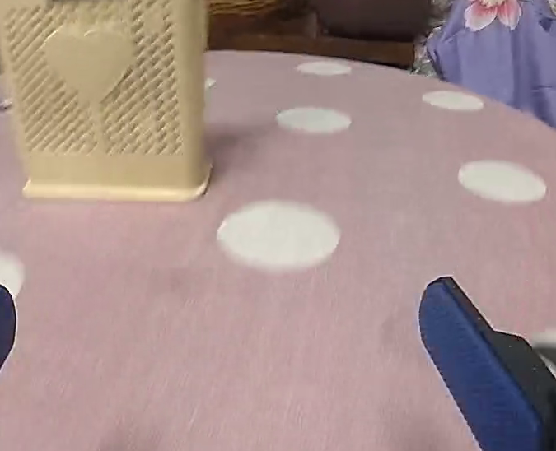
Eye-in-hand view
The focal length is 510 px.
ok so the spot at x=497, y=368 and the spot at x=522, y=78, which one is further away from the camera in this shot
The spot at x=522, y=78.
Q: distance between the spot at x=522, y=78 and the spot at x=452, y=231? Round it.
58 cm.
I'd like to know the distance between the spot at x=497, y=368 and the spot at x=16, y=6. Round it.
31 cm.
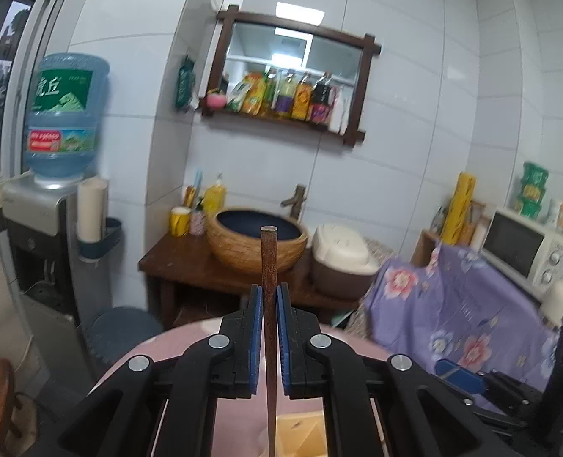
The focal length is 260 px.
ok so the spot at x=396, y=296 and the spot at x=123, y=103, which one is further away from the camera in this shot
The spot at x=396, y=296.
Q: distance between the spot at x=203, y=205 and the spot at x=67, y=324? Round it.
76 cm.
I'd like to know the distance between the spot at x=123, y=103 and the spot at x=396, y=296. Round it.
116 cm.
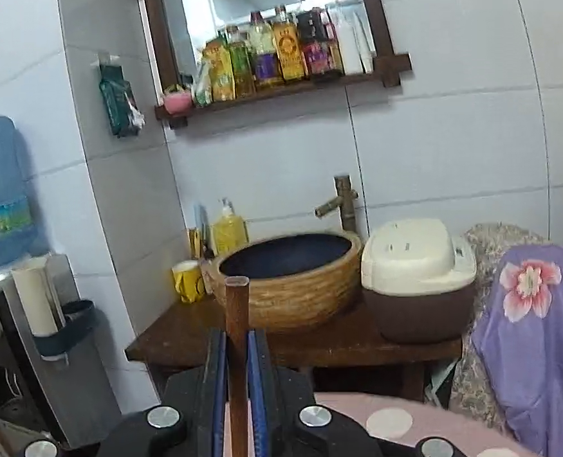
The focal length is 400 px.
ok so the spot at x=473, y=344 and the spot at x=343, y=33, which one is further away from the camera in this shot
The spot at x=343, y=33.
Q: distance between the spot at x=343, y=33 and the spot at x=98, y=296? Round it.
96 cm.
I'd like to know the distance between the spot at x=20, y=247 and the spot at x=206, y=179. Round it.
61 cm.
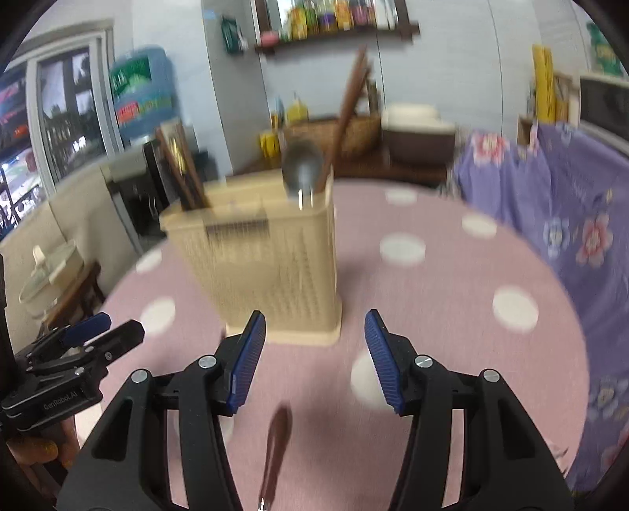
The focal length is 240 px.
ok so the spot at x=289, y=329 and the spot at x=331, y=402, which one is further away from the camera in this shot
The spot at x=289, y=329.
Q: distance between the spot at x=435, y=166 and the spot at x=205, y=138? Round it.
87 cm.
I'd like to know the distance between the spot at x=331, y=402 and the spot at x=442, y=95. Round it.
119 cm.
